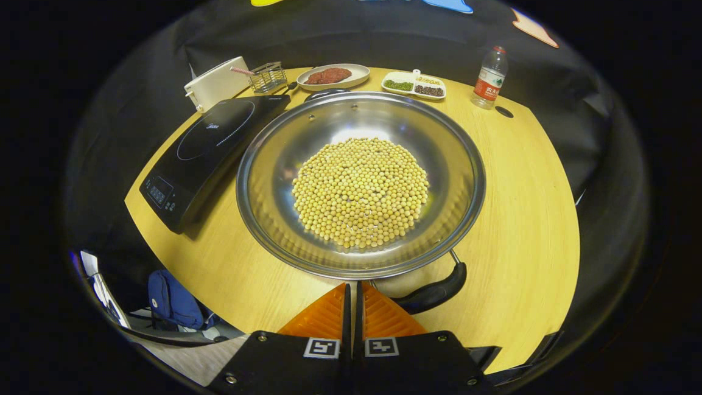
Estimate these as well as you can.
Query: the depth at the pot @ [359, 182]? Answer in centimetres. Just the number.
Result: 23.7
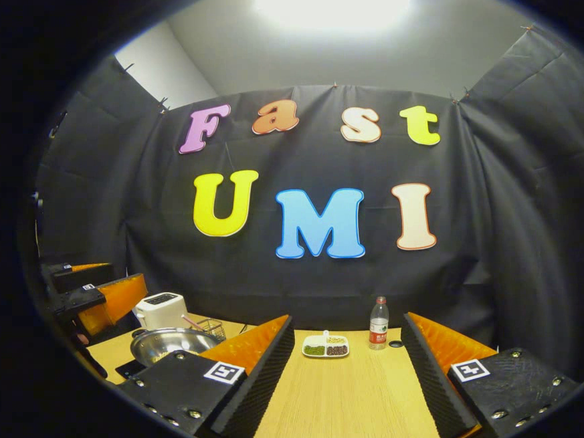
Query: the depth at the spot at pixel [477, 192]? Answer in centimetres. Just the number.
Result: 60.4
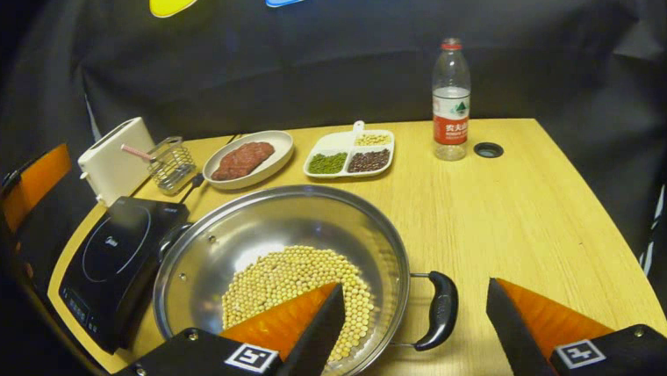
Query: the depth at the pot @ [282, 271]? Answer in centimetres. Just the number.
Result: 31.5
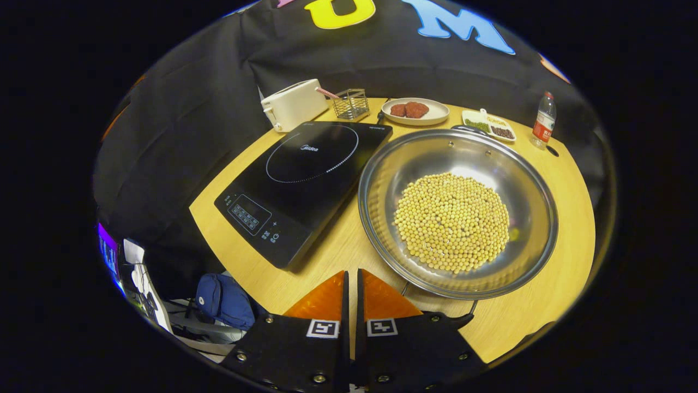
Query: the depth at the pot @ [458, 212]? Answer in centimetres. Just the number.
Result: 21.6
